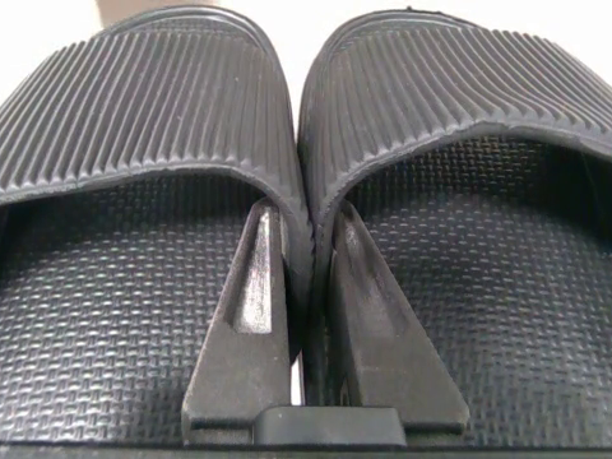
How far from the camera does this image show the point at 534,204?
0.538 feet

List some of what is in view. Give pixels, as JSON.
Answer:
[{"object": "black slippers", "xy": [160, 166]}]

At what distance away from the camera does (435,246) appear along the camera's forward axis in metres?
0.15

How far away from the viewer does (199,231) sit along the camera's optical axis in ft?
0.48

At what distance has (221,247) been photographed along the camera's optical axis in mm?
140

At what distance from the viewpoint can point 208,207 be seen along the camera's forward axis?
0.14 m

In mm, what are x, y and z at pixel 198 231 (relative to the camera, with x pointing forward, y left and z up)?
(145, 38, -1)

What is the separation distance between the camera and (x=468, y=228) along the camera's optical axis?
158mm

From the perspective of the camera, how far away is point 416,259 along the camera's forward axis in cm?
14.4

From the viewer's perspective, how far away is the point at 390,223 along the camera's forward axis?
0.497ft

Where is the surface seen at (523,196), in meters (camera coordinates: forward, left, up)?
(0.165, -0.082, 0.012)
